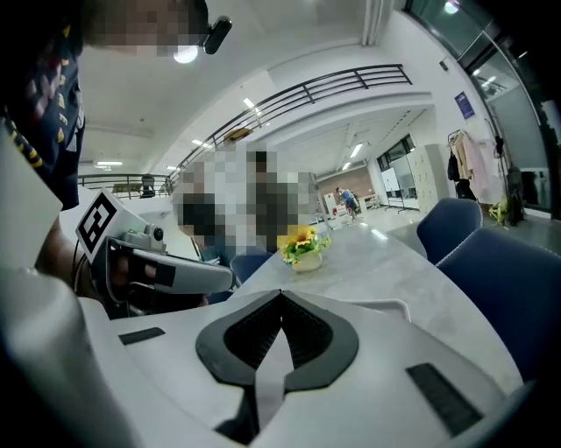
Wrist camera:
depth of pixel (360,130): 2.98 metres
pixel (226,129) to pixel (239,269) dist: 3.82 metres
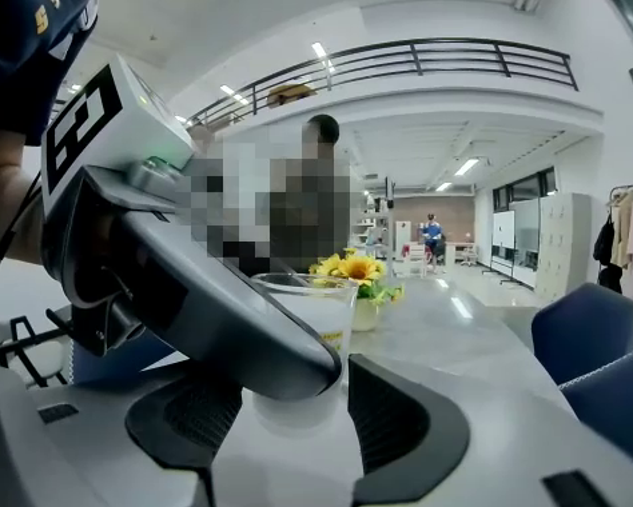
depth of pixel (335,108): 2.31 metres
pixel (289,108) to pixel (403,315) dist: 2.95 metres
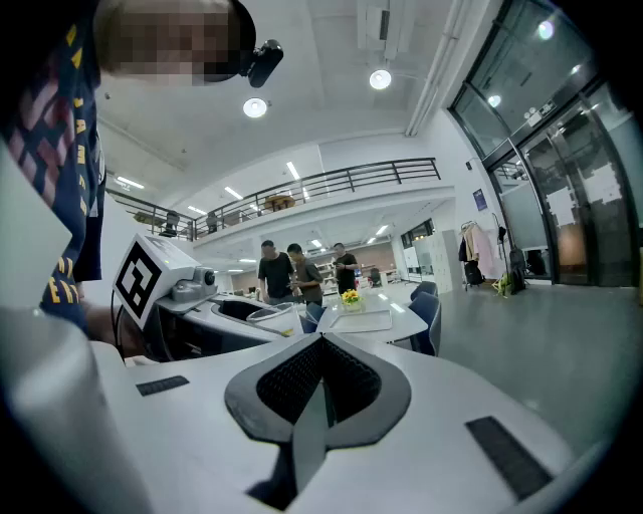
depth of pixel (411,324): 0.71 metres
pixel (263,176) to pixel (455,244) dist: 7.18 metres
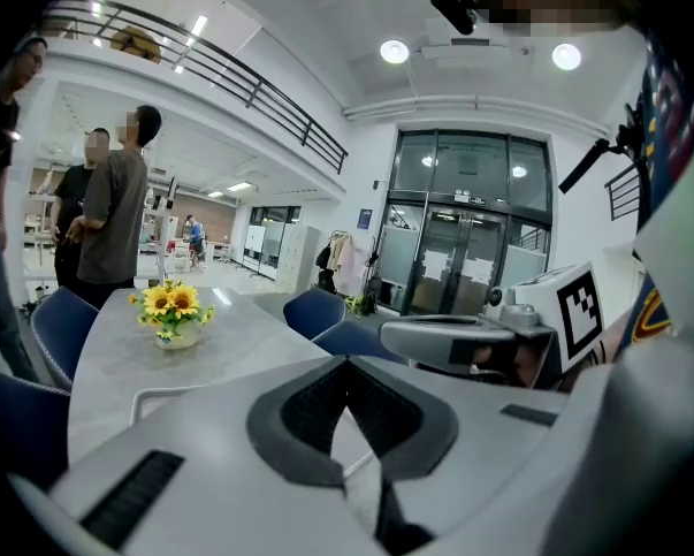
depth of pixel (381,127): 3.52 metres
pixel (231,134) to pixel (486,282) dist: 4.86 metres
